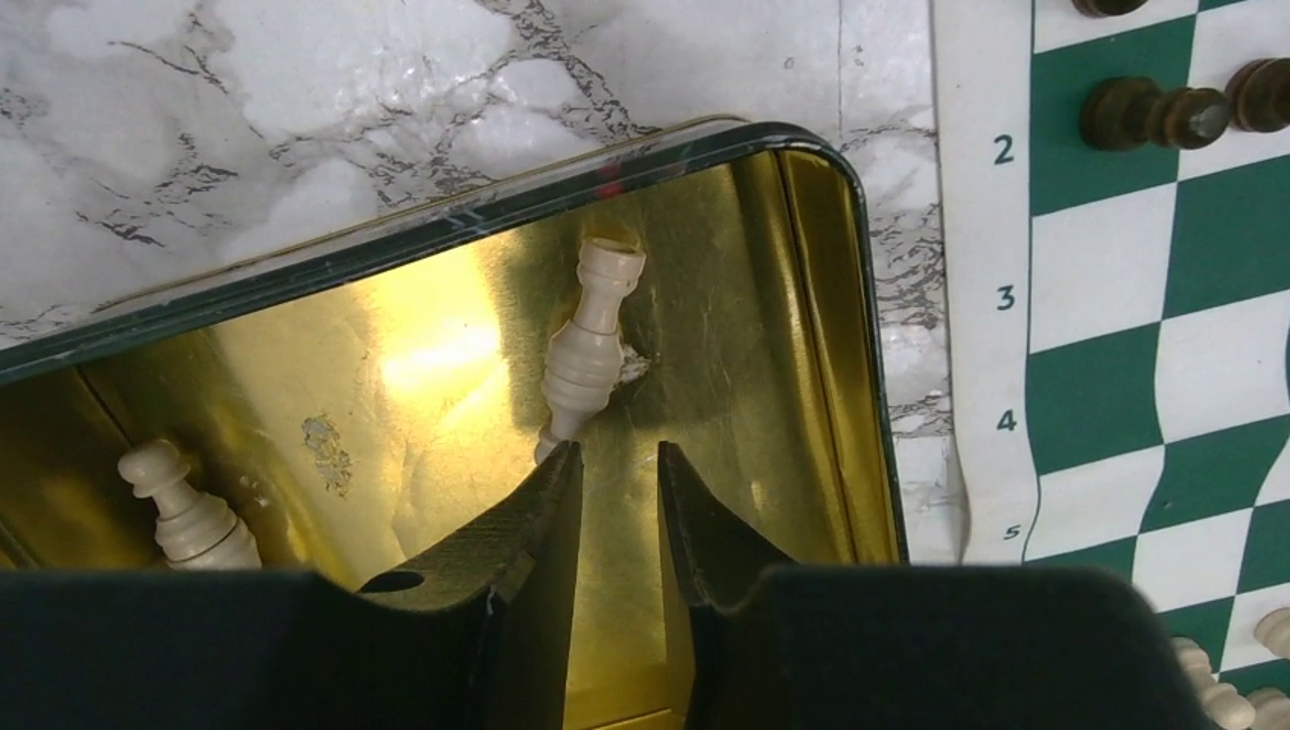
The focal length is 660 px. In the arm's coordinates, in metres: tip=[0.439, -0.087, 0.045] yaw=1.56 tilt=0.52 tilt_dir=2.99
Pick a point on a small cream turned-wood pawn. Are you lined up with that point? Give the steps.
Small cream turned-wood pawn: at (203, 536)
Going straight down, the gripper lands at: (615, 415)
Error right in the image ~ -0.099 m
Error up in the image ~ -0.022 m
Image right, in the arm's axes = (cos(yaw), sin(yaw)) = (cos(1.56), sin(1.56)) = (0.011, 1.000)
Image up, in the arm's axes = (-sin(yaw), cos(yaw)) = (-1.000, 0.011)
Move = error right * image right + error up * image up = -0.099 * (0.011, 1.000) + (-0.022) * (-1.000, 0.011) = (0.021, -0.099) m
Target = tip + move = (0.439, -0.087) + (0.021, -0.099) = (0.460, -0.186) m
Length of the move = sqrt(0.021**2 + (-0.099)**2) = 0.101 m
Lined up (within 0.02 m)? 0.101 >= 0.02, so no
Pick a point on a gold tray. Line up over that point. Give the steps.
Gold tray: at (347, 403)
Going straight down, the gripper lands at: (615, 415)
Error right in the image ~ -0.066 m
Error up in the image ~ 0.005 m
Image right, in the arm's axes = (cos(yaw), sin(yaw)) = (cos(1.56), sin(1.56)) = (0.011, 1.000)
Image up, in the arm's axes = (-sin(yaw), cos(yaw)) = (-1.000, 0.011)
Move = error right * image right + error up * image up = -0.066 * (0.011, 1.000) + 0.005 * (-1.000, 0.011) = (-0.006, -0.066) m
Target = tip + move = (0.439, -0.087) + (-0.006, -0.066) = (0.433, -0.153) m
Length of the move = sqrt((-0.006)**2 + (-0.066)**2) = 0.066 m
Lined up before moving (within 0.02 m)? 0.066 >= 0.02, so no
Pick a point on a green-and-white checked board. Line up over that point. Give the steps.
Green-and-white checked board: at (1117, 250)
Going straight down, the gripper lands at: (615, 415)
Error right in the image ~ 0.128 m
Error up in the image ~ 0.041 m
Image right, in the arm's axes = (cos(yaw), sin(yaw)) = (cos(1.56), sin(1.56)) = (0.011, 1.000)
Image up, in the arm's axes = (-sin(yaw), cos(yaw)) = (-1.000, 0.011)
Move = error right * image right + error up * image up = 0.128 * (0.011, 1.000) + 0.041 * (-1.000, 0.011) = (-0.040, 0.128) m
Target = tip + move = (0.439, -0.087) + (-0.040, 0.128) = (0.399, 0.041) m
Length of the move = sqrt((-0.040)**2 + 0.128**2) = 0.134 m
Lined up before moving (within 0.02 m)? 0.134 >= 0.02, so no
